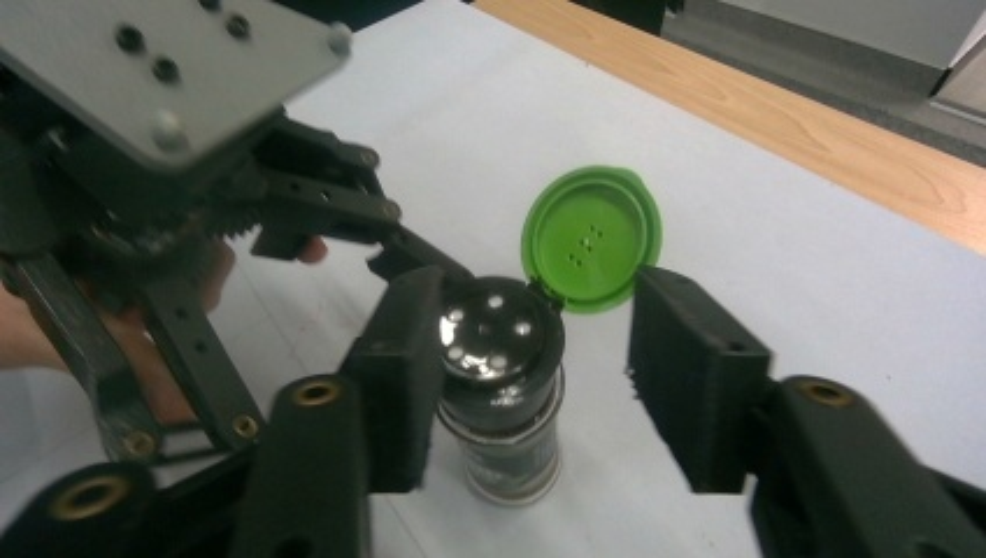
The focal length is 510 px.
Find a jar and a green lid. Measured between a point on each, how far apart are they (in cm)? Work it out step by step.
Jar: at (501, 394), depth ≈ 12.8 cm
Green lid: at (594, 238), depth ≈ 14.1 cm
Difference in the image plane ≈ 4.8 cm
Depth difference = 14.1 − 12.8 = 1.3 cm
Total distance = √(difference in the image plane² + depth difference²) = √(4.8² + 1.3²) = 5.0 cm
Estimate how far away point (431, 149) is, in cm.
35.1
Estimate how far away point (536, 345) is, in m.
0.130
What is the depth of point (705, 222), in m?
0.288
